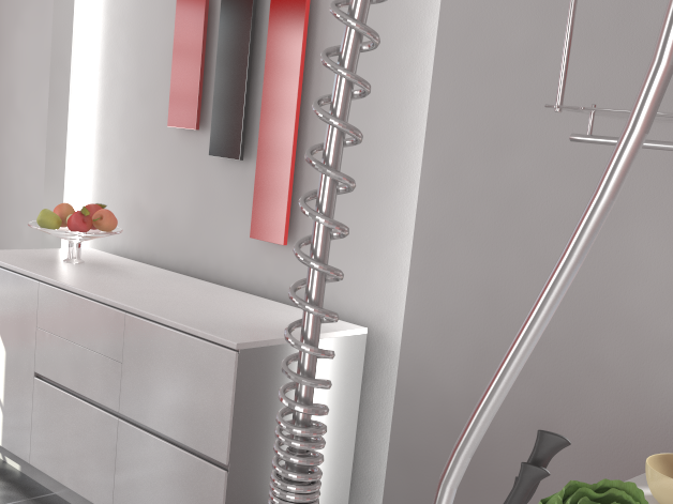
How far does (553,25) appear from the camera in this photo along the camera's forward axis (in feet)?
8.80

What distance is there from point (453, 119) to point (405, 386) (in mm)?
868

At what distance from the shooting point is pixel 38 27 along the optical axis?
181 inches

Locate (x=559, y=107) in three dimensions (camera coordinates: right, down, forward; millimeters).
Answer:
(333, -215, 1428)

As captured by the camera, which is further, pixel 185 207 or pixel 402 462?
pixel 185 207

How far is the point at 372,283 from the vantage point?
3.44 meters

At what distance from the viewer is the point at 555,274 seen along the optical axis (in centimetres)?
48

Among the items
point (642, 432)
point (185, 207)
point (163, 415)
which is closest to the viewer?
point (642, 432)

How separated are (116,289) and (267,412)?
89cm

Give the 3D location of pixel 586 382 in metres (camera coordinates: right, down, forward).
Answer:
(0.69, 0.36, 2.63)

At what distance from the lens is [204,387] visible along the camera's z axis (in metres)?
3.04

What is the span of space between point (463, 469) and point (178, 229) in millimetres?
3790

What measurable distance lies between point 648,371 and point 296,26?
1.88 meters

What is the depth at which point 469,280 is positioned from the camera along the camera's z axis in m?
2.89

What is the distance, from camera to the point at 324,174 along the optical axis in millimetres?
591

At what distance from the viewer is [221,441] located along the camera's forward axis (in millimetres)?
2988

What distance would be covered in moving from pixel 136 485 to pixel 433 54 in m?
1.82

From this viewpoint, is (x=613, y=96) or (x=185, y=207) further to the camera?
(x=185, y=207)

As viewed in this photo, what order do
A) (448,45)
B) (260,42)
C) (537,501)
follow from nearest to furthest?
(537,501) < (448,45) < (260,42)

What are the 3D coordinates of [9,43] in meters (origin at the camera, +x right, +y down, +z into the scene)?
(-1.64, -1.05, 4.80)

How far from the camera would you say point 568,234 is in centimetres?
266

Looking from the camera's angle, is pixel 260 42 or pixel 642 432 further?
pixel 260 42

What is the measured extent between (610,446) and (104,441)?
5.99 feet
